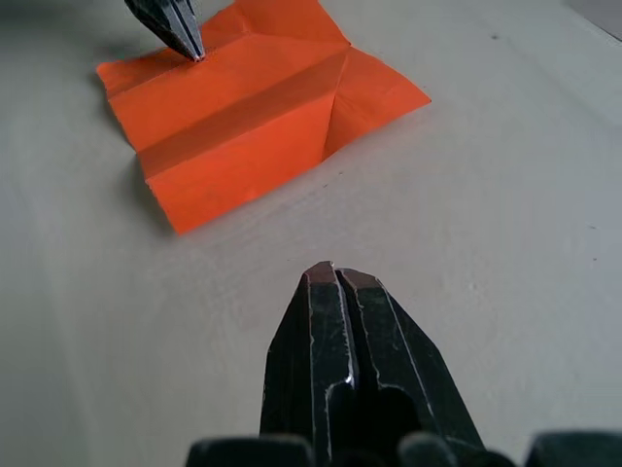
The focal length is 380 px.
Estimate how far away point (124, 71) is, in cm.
22.4
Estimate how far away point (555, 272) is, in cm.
16.2
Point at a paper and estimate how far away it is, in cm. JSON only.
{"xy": [279, 128], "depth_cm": 17.9}
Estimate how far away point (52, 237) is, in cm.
18.7
